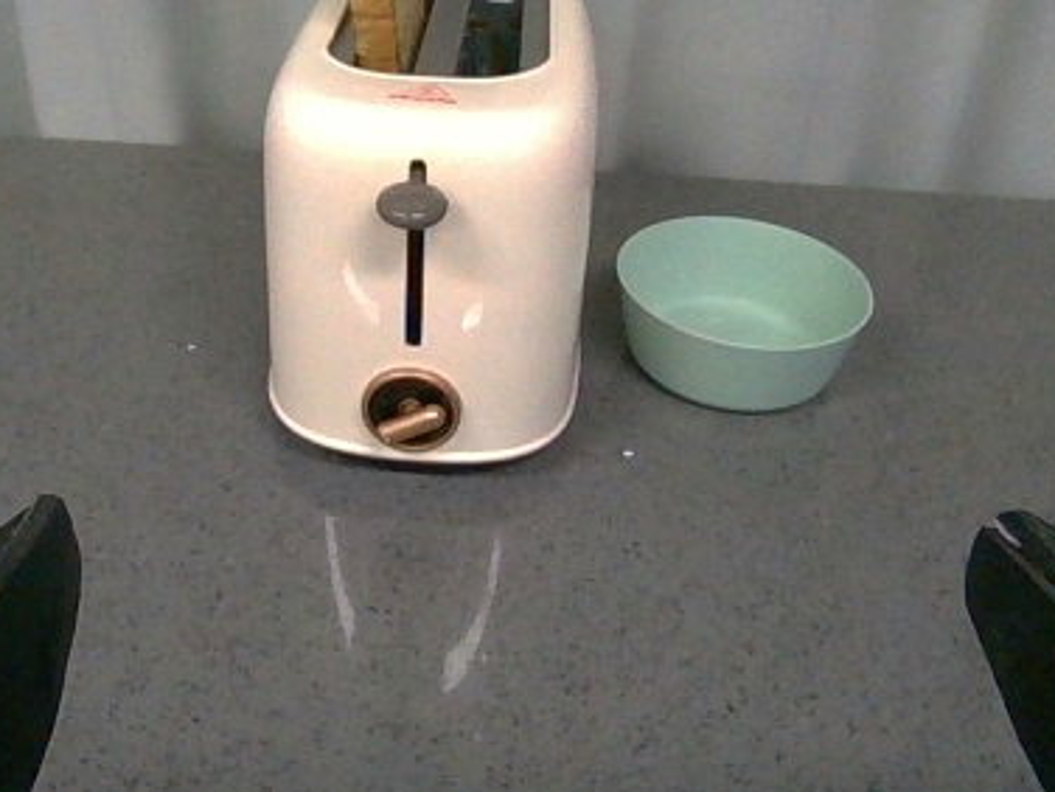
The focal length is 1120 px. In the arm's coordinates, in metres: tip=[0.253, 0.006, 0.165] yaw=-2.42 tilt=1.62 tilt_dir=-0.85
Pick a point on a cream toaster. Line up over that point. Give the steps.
Cream toaster: at (422, 237)
Going straight down, the gripper lands: below the picture
Gap right in the picture ≈ -0.003 m
Gap up in the picture ≈ 0.286 m
Picture right, in the arm's axes = (cos(yaw), sin(yaw)) = (cos(-2.42), sin(-2.42)) = (-0.751, -0.661)
Picture up, in the arm's axes = (-sin(yaw), cos(yaw)) = (0.661, -0.751)
Move = gap right × picture right + gap up × picture up = -0.003 × (-0.751, -0.661) + 0.286 × (0.661, -0.751) = (0.191, -0.213) m
Goal = tip + move = (0.253, 0.006) + (0.191, -0.213) = (0.444, -0.207) m
Length of the move = √(0.191² + (-0.213)²) = 0.286 m
Lined up to begin with (within 0.02 m)? 0.286 ≥ 0.02, so no
